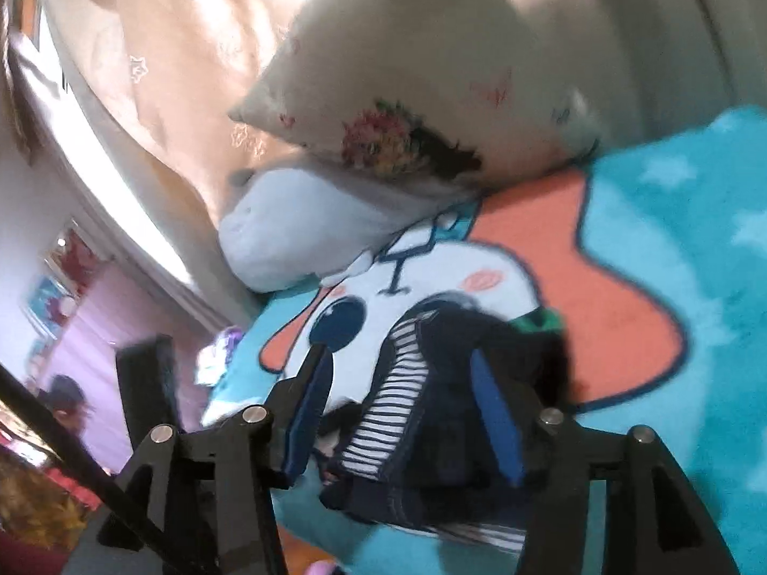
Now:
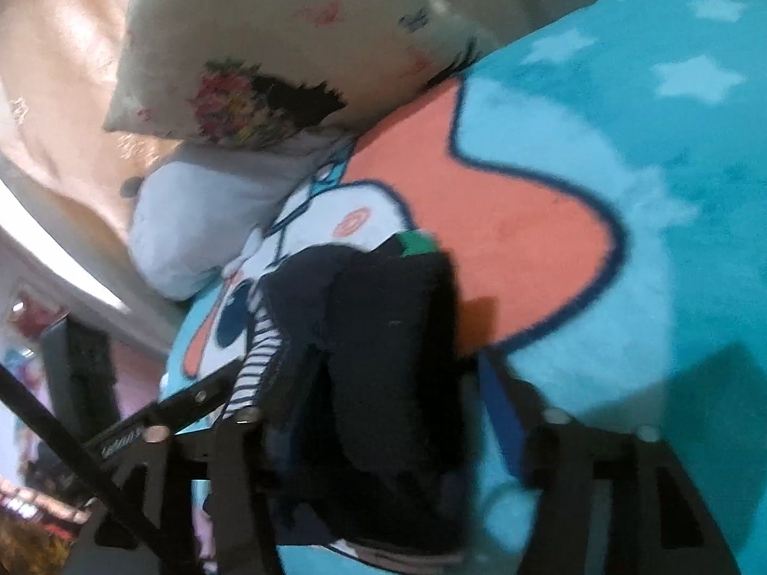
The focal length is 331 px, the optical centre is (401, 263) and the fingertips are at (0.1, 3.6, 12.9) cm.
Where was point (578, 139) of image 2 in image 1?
[673, 264]
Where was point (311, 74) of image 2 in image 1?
[465, 139]
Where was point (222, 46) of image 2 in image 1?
[393, 89]
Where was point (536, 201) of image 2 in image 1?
[635, 305]
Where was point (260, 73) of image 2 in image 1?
[422, 126]
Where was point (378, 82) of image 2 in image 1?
[518, 159]
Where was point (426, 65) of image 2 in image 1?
[559, 154]
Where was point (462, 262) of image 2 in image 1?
[574, 339]
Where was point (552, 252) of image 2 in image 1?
[642, 345]
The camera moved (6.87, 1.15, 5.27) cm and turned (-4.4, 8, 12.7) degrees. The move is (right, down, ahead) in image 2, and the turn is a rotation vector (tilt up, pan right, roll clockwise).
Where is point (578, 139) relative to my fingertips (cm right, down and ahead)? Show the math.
Match in image 1: (673, 264)
Lens distortion: significant, but it mostly cancels in the depth
With the camera's turn undone = (673, 264) rotated by (4.4, -8, -12.7) degrees = (597, 190)
Parallax in y = 190 - 139 = 51 px
Pixels from centre = 190 - 263 = -73 px
Depth = (focal length · move down - pixels from centre · move ahead) / parallax = (331 · 1.15 - (-73) · 5.27) / 51 = (380.65 - (-384.71)) / 51 = 765.36 / 51 = 15.0 cm
Right of the camera ≈ 9.5 cm
Down from the camera ≈ -6.6 cm
Offset = (right, down, depth) - fingertips = (9.5, -6.6, 15.0) - (0.1, 3.6, 12.9) = (9.4, -10.2, 2.1) cm
Between the fingers? no
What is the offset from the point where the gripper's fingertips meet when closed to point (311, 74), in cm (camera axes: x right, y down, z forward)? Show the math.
Match in image 1: (465, 139)
Lens distortion: too large to triangulate
Depth ≈ 24.7 cm
Right of the camera ≈ -7.8 cm
Down from the camera ≈ -16.5 cm
Offset = (right, down, depth) - fingertips = (-7.8, -16.5, 24.7) - (0.1, 3.6, 12.9) = (-7.9, -20.1, 11.8) cm
Between the fingers? no
